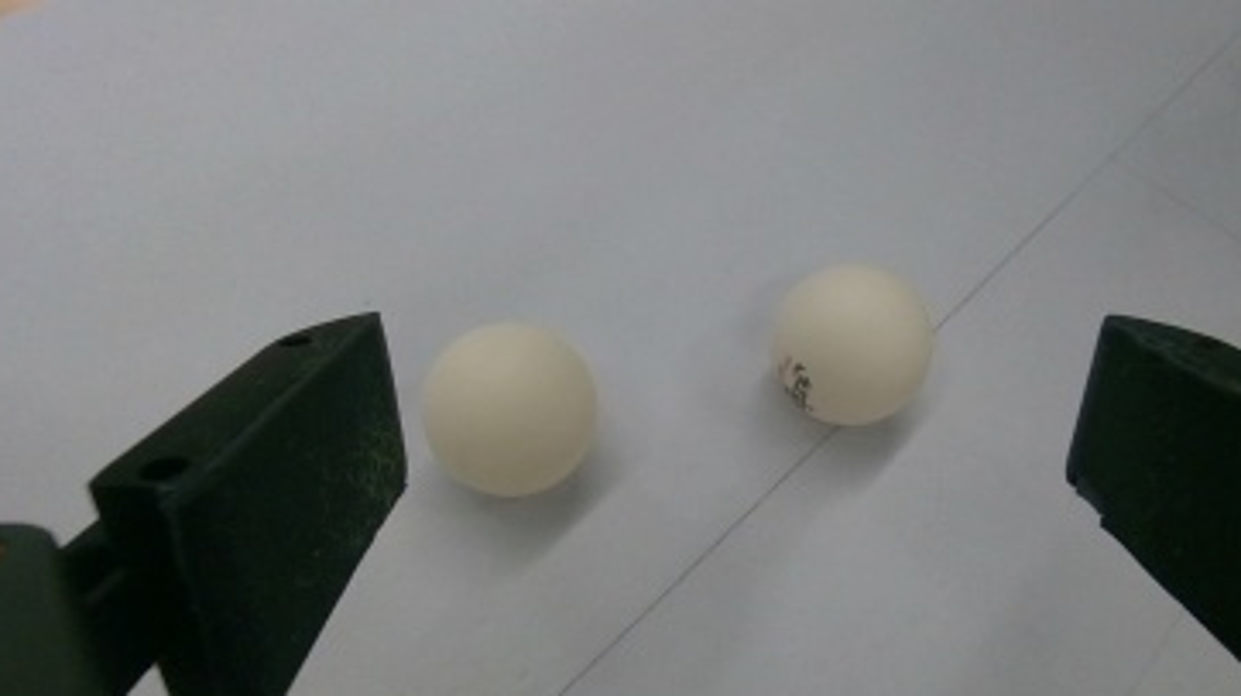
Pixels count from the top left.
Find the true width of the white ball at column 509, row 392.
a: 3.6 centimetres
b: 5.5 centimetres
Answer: a
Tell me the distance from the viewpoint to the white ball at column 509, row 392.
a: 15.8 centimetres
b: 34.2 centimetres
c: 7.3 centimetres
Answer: a
